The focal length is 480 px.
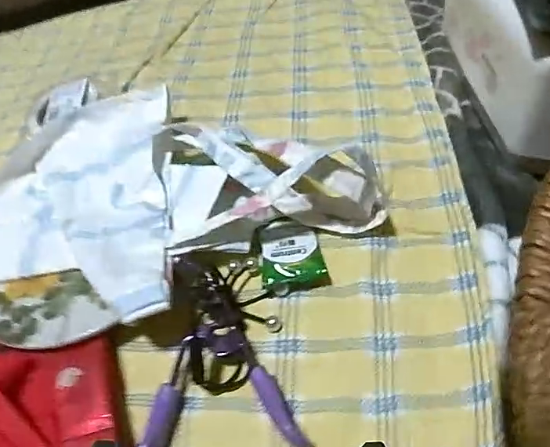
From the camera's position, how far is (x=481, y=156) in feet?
1.00

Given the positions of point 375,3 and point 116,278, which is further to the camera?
point 375,3

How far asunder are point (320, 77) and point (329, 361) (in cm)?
23.9

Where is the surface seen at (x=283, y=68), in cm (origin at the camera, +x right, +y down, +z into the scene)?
(0.9, -13.1, 39.2)

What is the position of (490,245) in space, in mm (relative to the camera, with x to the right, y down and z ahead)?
(124, 8, 259)

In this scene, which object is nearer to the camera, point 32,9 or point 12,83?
point 12,83

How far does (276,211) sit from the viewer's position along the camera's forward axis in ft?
0.85

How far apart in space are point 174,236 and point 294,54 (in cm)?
22.7

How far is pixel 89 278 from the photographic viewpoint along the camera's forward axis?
0.24 meters

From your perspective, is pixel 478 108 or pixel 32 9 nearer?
pixel 478 108

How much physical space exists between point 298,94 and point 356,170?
0.14m

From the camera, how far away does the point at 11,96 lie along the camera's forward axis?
0.44 metres

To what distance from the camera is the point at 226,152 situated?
0.28 m

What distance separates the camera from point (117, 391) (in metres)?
0.22

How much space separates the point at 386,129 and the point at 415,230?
0.09m

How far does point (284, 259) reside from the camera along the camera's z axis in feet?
0.86

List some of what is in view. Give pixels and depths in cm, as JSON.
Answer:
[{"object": "small green packet", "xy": [291, 266], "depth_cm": 25.9}, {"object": "white box", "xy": [500, 47], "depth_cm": 26.9}, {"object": "wicker basket", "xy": [545, 308], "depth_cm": 15.8}]

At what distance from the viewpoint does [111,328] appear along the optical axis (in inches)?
9.90
